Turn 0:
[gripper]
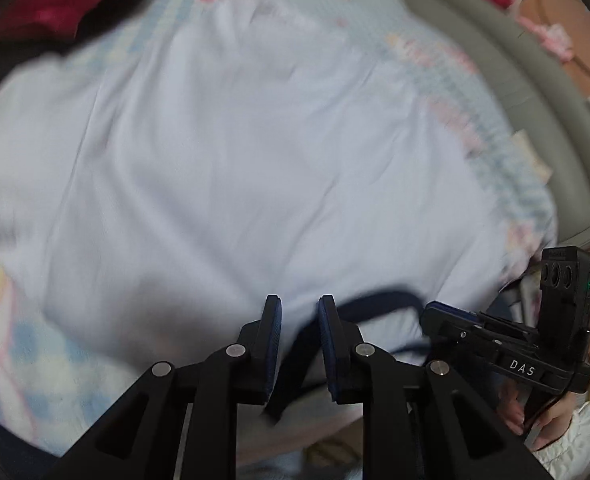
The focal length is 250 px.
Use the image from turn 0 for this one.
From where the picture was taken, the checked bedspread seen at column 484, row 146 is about 0.364 meters away.
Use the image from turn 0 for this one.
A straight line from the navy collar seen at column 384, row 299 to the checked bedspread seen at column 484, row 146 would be 0.457 meters long.
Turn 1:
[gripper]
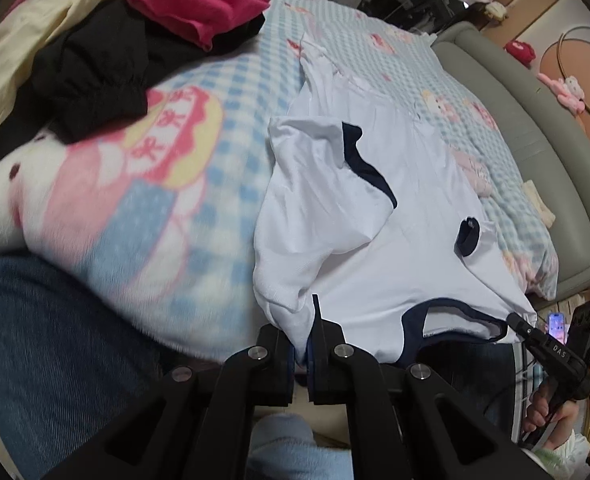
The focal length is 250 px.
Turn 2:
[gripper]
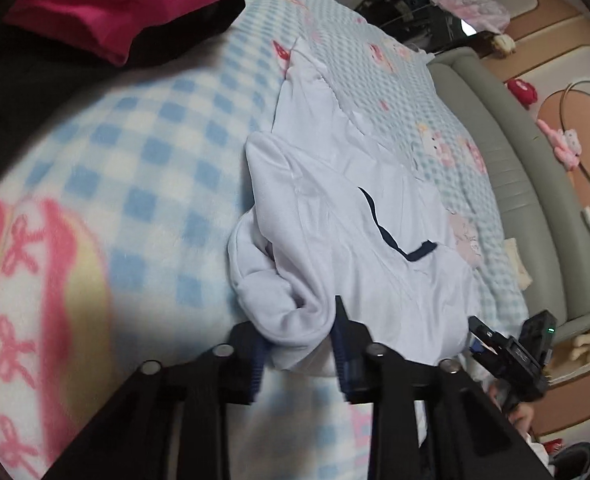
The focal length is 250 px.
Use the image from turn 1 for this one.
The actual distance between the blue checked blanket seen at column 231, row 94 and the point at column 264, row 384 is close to 0.232 meters.
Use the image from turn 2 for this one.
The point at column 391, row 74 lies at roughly 0.588 meters from the camera.
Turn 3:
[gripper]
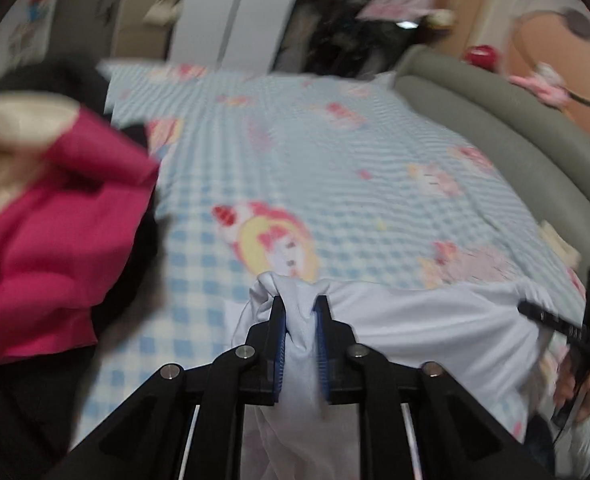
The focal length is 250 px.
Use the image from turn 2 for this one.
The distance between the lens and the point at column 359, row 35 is 0.565 meters.
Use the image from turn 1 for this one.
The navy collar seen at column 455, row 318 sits 0.181 meters from the camera.
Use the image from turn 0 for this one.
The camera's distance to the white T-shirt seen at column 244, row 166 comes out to 0.119 meters.
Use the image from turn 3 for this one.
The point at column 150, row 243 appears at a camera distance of 0.178 meters.
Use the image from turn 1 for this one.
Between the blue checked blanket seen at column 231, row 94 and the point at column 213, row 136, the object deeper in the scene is the blue checked blanket seen at column 231, row 94.
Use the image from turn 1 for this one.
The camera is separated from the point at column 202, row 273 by 0.130 meters.
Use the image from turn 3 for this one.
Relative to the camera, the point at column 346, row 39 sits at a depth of 1.436 meters.
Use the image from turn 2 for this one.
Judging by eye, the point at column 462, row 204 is 0.514 meters from the camera.
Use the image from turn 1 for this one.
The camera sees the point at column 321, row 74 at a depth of 0.305 meters.
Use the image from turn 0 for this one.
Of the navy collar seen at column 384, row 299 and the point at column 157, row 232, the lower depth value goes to the point at column 157, row 232.
